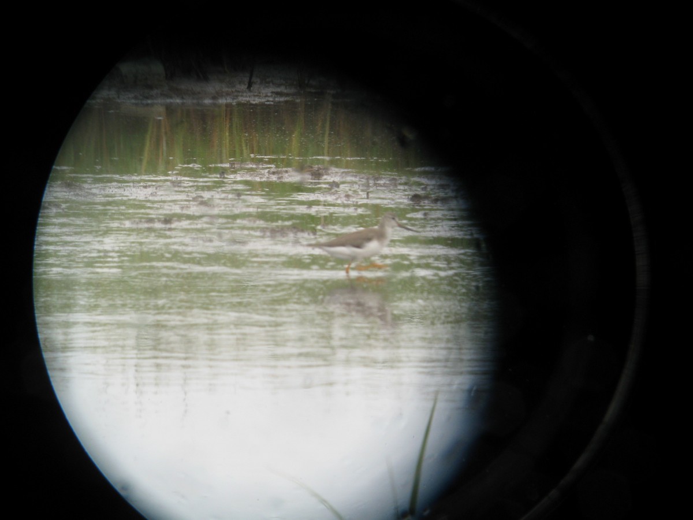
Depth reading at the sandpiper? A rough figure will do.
1.6 m.
